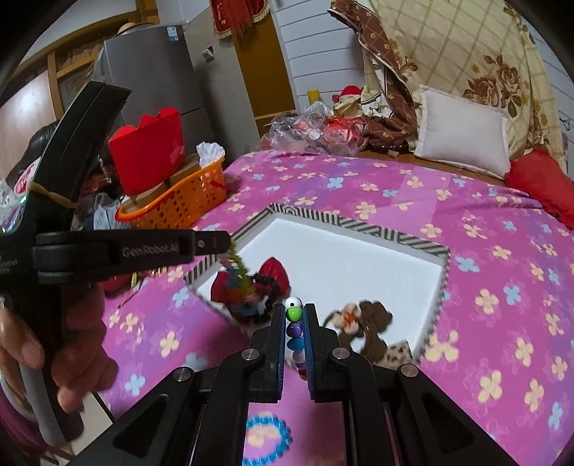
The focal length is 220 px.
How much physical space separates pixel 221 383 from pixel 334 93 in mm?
1236

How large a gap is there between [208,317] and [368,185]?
445 mm

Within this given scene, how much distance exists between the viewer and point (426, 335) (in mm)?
183

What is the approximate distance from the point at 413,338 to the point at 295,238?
0.248m

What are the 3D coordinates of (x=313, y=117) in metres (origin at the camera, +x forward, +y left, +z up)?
(0.835, -0.107, 0.605)

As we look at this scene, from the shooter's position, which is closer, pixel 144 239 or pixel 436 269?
pixel 144 239

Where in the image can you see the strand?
(239, 267)

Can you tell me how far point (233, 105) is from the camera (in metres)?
1.252

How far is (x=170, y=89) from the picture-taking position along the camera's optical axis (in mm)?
924

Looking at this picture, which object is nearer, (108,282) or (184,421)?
(184,421)

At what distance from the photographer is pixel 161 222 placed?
44.4 cm

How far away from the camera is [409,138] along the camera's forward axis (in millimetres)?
670

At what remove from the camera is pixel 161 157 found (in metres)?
0.423

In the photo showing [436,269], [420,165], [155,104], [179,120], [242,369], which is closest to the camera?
[242,369]

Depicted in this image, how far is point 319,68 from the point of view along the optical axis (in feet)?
2.742

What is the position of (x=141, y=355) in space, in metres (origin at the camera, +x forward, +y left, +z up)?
(0.258, 0.225, -0.153)

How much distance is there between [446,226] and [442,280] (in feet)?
0.541

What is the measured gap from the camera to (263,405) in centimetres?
19.0
